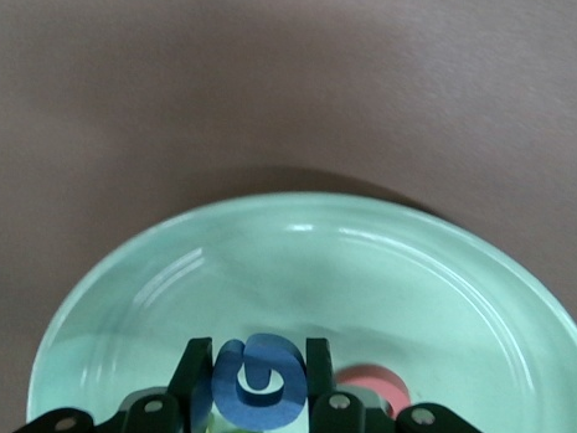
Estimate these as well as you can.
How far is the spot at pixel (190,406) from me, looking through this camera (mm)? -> approx. 127mm
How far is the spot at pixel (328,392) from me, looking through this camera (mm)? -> approx. 125mm
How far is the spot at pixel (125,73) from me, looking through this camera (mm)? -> approx. 155mm
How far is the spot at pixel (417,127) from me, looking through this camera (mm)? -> approx. 152mm
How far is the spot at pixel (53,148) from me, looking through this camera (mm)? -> approx. 165mm
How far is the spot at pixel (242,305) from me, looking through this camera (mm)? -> approx. 174mm
